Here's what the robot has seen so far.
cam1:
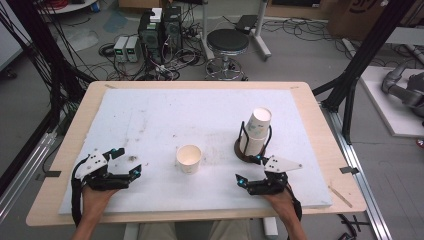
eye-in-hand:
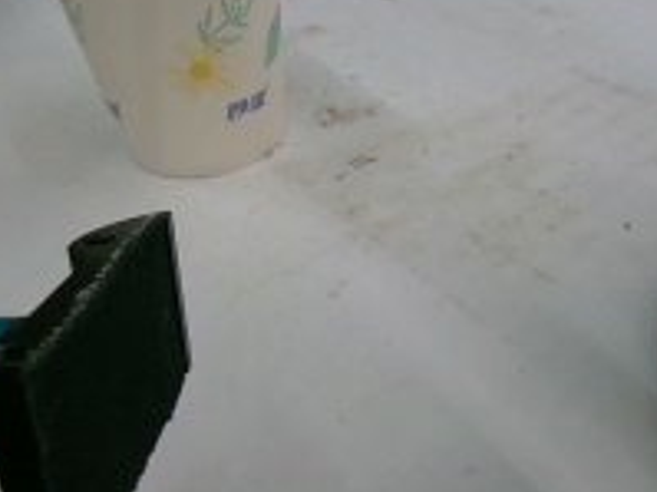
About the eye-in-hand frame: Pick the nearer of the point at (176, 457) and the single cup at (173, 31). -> the point at (176, 457)
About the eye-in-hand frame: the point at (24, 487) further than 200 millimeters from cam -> no
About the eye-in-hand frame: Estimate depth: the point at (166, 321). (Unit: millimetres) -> approx. 107 millimeters
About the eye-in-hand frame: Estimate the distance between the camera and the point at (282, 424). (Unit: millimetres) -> approx. 152 millimeters
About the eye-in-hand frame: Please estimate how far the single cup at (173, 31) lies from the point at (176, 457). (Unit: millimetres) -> approx. 113 millimeters
